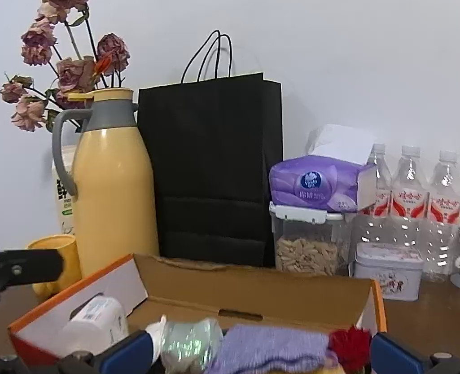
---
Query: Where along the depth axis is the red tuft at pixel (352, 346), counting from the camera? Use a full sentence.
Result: Along the camera's viewing axis, the red tuft at pixel (352, 346) is 10.1 inches out.
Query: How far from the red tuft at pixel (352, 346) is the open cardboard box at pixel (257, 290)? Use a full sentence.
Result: Between the open cardboard box at pixel (257, 290) and the red tuft at pixel (352, 346), the distance is 6.2 inches.
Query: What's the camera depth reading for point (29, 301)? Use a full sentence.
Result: In this image, the depth of point (29, 301) is roughly 18.0 inches.
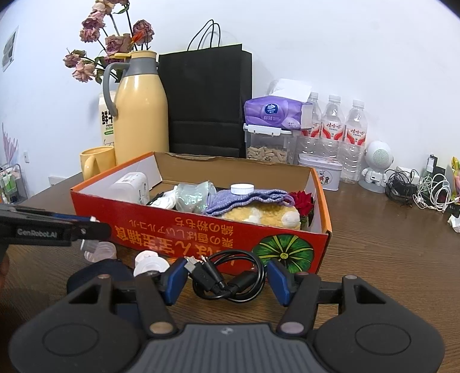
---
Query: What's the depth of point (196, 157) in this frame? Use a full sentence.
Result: Seen from the camera, point (196, 157) lies at a depth of 17.2 inches.
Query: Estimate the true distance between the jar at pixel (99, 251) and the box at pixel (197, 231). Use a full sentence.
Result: Between the jar at pixel (99, 251) and the box at pixel (197, 231), the distance is 4.7 inches.
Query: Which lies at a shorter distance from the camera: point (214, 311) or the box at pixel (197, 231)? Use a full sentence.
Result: Comparing how far point (214, 311) and the box at pixel (197, 231) are from the camera, the nearer is point (214, 311).
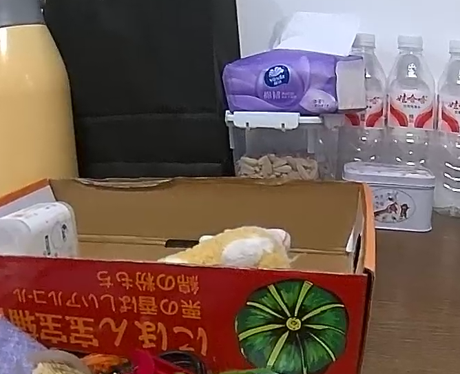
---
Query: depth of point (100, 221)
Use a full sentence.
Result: The camera is separated from point (100, 221) by 20.9 inches.
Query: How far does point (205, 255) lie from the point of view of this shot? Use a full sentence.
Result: Seen from the camera, point (205, 255) lies at a depth of 11.9 inches.
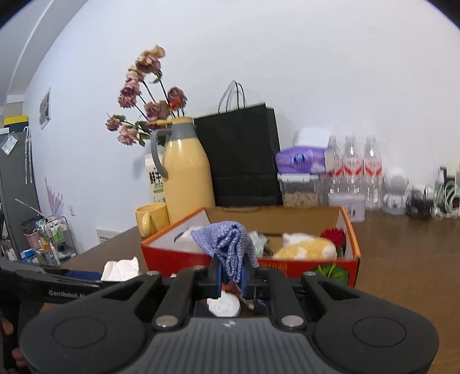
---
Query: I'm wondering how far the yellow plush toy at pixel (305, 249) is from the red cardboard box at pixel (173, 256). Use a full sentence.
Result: The vector from the red cardboard box at pixel (173, 256) to the yellow plush toy at pixel (305, 249) has a length of 7.6 inches.
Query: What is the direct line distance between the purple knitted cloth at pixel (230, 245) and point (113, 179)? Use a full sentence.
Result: The purple knitted cloth at pixel (230, 245) and point (113, 179) sit about 45.0 inches from each other.
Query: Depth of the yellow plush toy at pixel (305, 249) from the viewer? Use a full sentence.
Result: As far as I can tell, the yellow plush toy at pixel (305, 249) is 10.9 inches from the camera.
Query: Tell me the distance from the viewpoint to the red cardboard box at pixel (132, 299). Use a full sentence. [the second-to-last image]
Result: The range from the camera to the red cardboard box at pixel (132, 299) is 10.8 inches.
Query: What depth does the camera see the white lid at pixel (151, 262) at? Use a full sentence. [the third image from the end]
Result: The distance between the lens and the white lid at pixel (151, 262) is 8.4 inches.
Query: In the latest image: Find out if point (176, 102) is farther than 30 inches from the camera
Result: No.
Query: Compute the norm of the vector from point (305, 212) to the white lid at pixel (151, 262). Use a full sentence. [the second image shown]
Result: Point (305, 212) and the white lid at pixel (151, 262) are 8.0 inches apart.
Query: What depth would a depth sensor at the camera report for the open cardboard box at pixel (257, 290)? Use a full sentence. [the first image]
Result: The z-distance from the camera to the open cardboard box at pixel (257, 290) is 15.6 inches.
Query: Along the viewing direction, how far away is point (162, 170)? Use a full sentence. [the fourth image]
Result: Point (162, 170) appears at a camera distance of 20.8 inches.
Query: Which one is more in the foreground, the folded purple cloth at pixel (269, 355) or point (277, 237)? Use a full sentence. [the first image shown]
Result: Checking the folded purple cloth at pixel (269, 355) against point (277, 237), the one with less depth is the folded purple cloth at pixel (269, 355).
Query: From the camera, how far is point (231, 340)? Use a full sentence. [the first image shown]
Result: From where the picture was taken, point (231, 340) is about 10.3 inches away.
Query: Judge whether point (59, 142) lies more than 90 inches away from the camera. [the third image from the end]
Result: No.
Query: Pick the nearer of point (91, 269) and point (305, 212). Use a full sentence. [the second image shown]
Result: Looking at point (91, 269) and point (305, 212), what sits nearer the lens is point (91, 269).
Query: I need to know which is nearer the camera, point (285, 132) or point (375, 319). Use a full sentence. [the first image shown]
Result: Between point (285, 132) and point (375, 319), the one more in the foreground is point (375, 319).
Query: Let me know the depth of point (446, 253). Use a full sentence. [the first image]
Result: Point (446, 253) appears at a camera distance of 18.9 inches.
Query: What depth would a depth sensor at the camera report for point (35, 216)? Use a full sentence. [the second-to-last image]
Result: The depth at point (35, 216) is 14.3 inches.
